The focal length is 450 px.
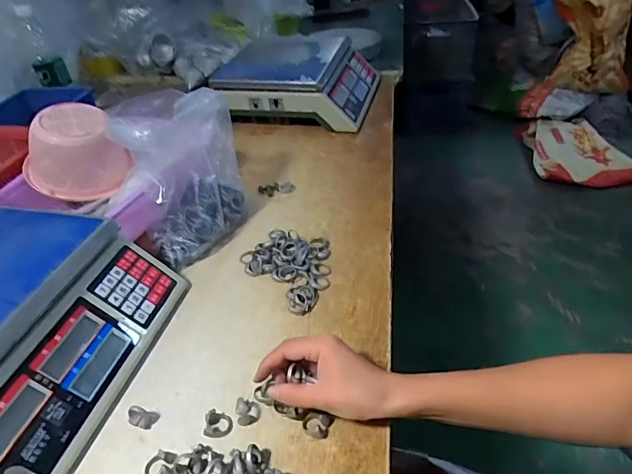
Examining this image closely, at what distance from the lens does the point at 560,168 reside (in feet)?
6.724

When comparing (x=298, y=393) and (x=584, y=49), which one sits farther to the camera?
(x=584, y=49)

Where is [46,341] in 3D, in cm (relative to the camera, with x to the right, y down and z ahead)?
(-25.4, 9.9, 42.4)

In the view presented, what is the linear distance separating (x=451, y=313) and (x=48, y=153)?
122.7cm

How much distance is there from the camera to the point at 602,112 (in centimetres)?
222.0

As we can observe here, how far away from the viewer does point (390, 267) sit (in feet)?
1.865

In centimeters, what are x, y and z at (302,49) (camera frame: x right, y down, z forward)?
(-2.9, -39.7, 95.4)

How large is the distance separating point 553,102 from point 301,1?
1635mm

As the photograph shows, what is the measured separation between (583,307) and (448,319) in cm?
51.5

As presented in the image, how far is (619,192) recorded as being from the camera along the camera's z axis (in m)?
1.867

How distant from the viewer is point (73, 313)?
17.78 inches

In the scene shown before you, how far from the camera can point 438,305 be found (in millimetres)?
1464

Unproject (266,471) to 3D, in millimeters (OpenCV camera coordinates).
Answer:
(-41, 194, 372)

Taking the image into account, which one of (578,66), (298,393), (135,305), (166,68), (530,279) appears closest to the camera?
(298,393)

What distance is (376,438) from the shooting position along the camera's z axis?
1.299 feet

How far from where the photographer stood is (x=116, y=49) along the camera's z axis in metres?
1.138

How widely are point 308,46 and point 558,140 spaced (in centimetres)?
172.7

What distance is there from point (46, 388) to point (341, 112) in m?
0.651

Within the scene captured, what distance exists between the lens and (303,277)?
55.5 centimetres

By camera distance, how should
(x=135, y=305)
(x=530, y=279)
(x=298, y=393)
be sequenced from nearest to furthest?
1. (x=298, y=393)
2. (x=135, y=305)
3. (x=530, y=279)

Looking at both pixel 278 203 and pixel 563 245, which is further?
pixel 563 245

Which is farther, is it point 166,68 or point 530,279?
point 530,279

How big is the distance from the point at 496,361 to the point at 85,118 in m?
1.348
